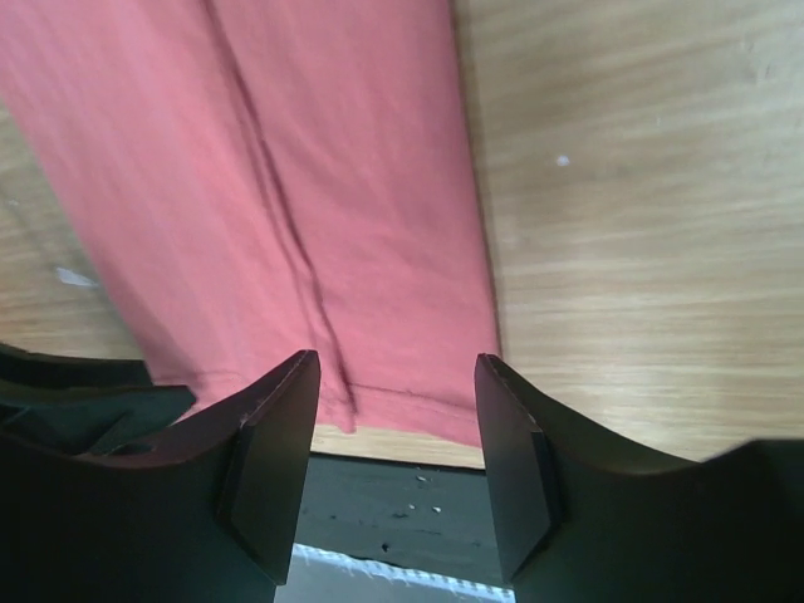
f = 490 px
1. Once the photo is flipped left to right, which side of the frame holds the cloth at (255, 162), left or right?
right
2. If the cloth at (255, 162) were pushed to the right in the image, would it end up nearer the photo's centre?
yes
